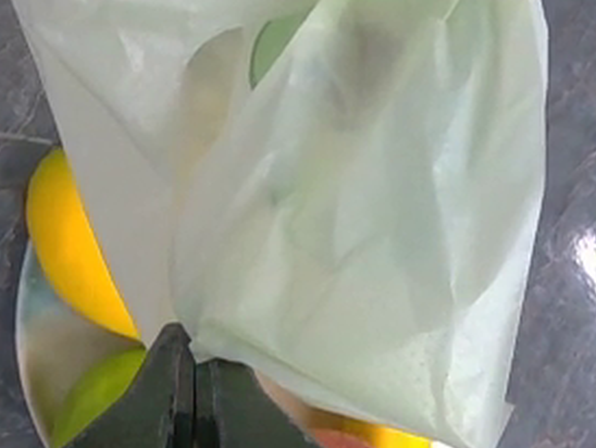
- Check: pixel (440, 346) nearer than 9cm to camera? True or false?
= false
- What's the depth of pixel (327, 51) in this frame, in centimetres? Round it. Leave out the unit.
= 13
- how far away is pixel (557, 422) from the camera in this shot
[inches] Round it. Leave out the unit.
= 18
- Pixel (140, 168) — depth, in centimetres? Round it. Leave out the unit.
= 14
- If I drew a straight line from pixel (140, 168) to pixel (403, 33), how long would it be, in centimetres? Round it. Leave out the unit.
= 5
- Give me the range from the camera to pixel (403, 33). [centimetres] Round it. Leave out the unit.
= 13
